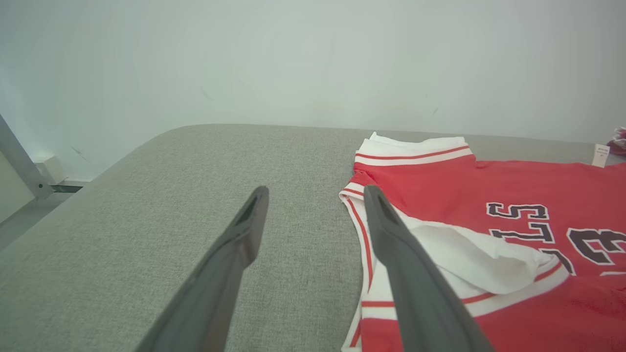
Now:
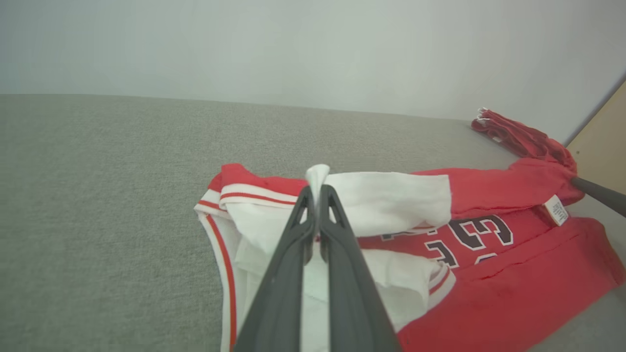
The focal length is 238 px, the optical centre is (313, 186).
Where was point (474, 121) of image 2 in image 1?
[610, 143]
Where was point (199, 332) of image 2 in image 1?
[346, 263]
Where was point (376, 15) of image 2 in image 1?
[489, 45]
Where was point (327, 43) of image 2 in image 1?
[437, 75]
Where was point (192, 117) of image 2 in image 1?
[329, 137]
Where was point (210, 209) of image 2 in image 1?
[350, 194]
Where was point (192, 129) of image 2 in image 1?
[330, 145]
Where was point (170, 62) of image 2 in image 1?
[307, 101]
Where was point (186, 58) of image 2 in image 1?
[318, 97]
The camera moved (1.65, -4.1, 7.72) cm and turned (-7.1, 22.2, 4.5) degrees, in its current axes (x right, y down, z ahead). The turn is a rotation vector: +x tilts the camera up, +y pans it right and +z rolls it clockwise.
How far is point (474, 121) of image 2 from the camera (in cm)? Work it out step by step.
Match in image 1: (610, 143)
Lens distortion: too large to triangulate
Depth: about 50.0 cm
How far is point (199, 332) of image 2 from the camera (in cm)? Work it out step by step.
Match in image 1: (346, 263)
Lens distortion: small
Corrected for the turn = (346, 263) rotated by (7.1, -22.2, -4.5) degrees = (258, 233)
Disparity in y = 233 - 332 = -99 px
Pixels from centre = 233 - 186 = 47 px
Depth = (focal length * move down - pixels from centre * move ahead) / disparity = (238 * (-4.1) - 47 * 7.72) / (-99) = (-975.8 - 362.84) / (-99) = -1338.64 / (-99) = 13.5 cm
